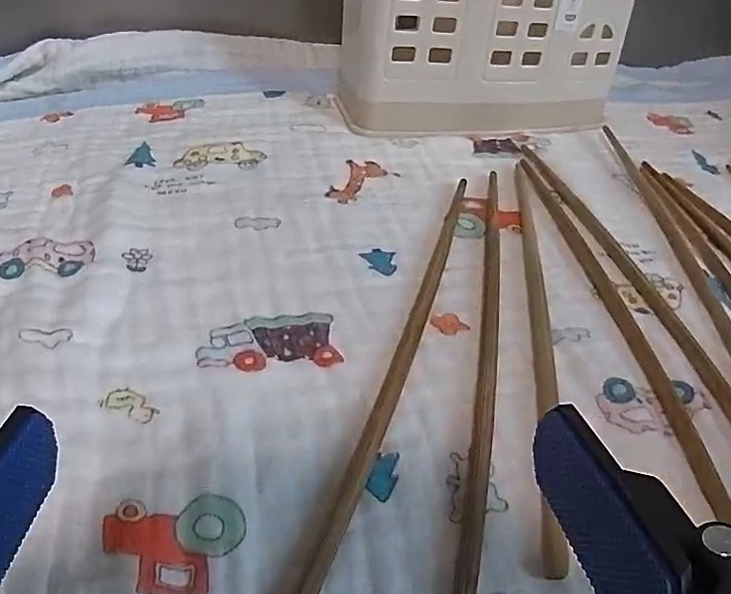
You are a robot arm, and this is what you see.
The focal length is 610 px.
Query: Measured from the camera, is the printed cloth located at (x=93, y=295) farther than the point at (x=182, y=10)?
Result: no
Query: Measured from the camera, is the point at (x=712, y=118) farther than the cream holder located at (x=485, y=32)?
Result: yes
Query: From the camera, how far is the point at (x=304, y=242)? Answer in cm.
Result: 27.9 centimeters
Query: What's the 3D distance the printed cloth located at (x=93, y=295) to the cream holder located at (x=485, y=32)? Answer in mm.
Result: 257 millimeters
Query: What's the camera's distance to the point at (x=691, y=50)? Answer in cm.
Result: 53.6 centimeters
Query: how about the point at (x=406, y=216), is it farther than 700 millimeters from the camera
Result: no
